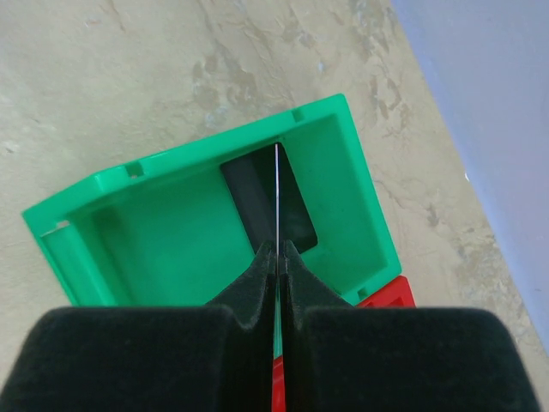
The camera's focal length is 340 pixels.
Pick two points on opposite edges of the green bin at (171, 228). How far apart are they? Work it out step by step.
True size ≈ 18.2 cm
Edges: (65, 290), (375, 190)
Size in pixels = √((375 − 65)² + (290 − 190)²) = 326 px
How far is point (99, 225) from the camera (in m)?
0.211
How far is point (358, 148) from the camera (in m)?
0.200
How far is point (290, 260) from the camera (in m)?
0.115
